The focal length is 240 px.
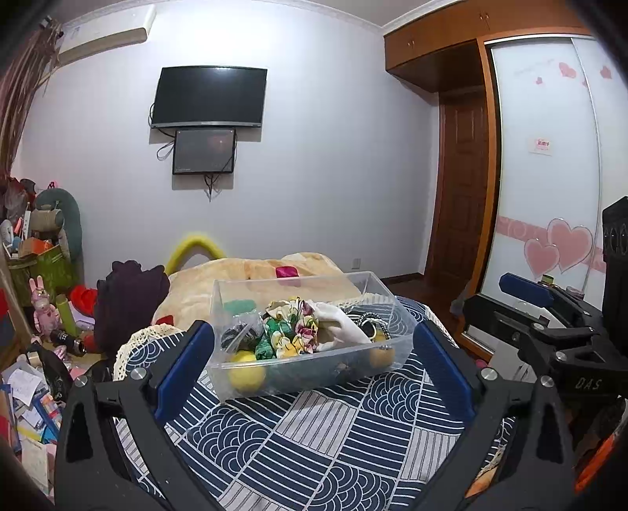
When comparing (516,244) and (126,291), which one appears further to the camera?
(516,244)

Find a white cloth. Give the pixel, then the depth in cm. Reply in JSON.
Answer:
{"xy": [342, 324], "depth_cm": 25.4}

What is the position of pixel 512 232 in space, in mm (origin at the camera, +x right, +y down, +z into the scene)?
(1082, -117, 994)

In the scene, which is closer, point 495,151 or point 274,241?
point 495,151

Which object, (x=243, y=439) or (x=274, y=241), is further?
(x=274, y=241)

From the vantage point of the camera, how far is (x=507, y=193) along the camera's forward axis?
39.05 inches

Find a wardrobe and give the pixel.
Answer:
(550, 157)

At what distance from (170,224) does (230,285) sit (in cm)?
134.1

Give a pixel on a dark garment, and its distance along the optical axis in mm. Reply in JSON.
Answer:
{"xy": [130, 303], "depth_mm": 584}

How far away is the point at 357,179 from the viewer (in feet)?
6.036

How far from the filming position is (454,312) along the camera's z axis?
1.634m

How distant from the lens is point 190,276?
0.784 metres

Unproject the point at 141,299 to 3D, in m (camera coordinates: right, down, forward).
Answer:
(-0.560, 0.147, 0.626)

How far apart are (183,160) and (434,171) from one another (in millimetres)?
2209

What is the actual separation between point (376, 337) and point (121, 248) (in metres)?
1.698

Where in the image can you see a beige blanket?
[251, 275]

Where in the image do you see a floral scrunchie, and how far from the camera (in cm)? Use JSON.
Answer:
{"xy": [293, 328], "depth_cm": 26.7}

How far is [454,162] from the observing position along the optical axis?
1883 mm

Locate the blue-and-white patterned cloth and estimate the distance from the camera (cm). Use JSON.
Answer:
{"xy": [314, 440], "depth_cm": 20.1}

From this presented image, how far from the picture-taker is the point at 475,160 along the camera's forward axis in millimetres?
1658

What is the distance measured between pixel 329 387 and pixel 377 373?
6.8cm

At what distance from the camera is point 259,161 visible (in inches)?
59.18

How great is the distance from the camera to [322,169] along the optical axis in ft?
5.576
